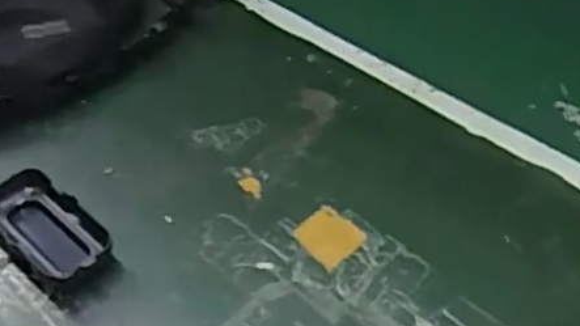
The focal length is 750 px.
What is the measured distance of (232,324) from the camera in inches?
20.12

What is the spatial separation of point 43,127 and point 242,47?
0.19 m

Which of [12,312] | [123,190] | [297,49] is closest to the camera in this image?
[12,312]

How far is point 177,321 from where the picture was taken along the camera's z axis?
513 millimetres

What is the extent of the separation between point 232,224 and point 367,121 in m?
0.15

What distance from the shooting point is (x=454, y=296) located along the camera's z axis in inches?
20.45

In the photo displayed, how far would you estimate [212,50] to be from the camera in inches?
26.91

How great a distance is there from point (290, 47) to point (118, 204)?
0.22 meters

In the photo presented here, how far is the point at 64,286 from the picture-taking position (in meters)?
0.53

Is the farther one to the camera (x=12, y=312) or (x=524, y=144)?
(x=524, y=144)

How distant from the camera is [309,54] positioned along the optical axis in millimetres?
690

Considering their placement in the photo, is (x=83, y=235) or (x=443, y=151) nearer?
(x=83, y=235)

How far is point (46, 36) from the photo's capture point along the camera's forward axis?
0.64 metres

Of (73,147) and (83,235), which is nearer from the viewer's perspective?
(83,235)

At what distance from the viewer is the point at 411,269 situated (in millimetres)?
547

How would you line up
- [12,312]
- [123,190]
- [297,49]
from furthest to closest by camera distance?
[297,49], [123,190], [12,312]

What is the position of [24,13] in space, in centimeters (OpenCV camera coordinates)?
(-22.4, -12.6, 64.2)

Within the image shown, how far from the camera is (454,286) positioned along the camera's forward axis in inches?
20.70

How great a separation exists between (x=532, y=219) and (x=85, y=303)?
33.9cm

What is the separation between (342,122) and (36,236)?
0.860 ft

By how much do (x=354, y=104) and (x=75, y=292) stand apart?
282 millimetres

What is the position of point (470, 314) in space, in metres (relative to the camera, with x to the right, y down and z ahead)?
(0.124, 0.105, 0.511)

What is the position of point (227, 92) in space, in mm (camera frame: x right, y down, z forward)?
(-54, -61, 648)
